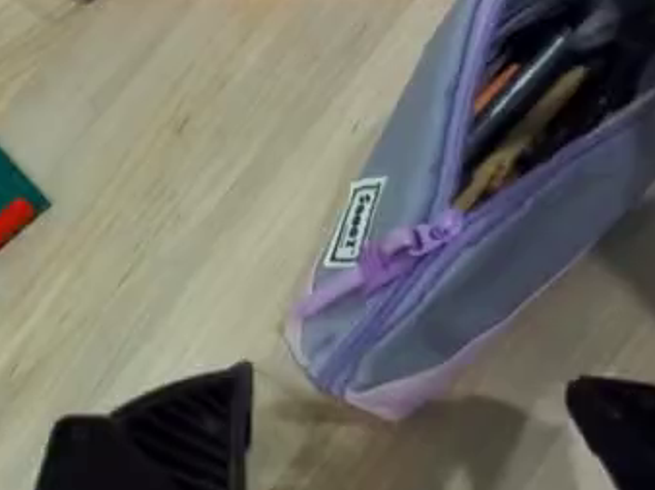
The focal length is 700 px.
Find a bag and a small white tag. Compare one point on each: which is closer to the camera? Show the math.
Bag: at (433, 270), depth ≈ 25.3 cm
Small white tag: at (367, 188), depth ≈ 29.1 cm
Compare the depths: 25.3 < 29.1
Closer: bag
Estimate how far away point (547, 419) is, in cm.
32.6
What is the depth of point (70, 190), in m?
0.360
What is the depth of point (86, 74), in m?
0.371
